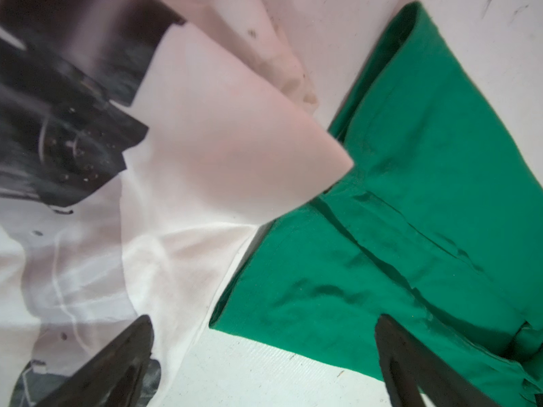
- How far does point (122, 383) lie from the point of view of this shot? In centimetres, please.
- Roughly 8.1 cm from the viewpoint.
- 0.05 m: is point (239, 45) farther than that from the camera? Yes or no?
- Yes
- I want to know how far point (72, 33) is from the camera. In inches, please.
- Roughly 2.5 in.
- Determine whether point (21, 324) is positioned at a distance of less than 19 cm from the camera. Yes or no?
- Yes
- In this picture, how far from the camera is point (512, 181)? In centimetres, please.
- Looks like 20.8 cm.
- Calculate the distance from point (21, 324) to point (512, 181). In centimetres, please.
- Close to 35.1 cm.
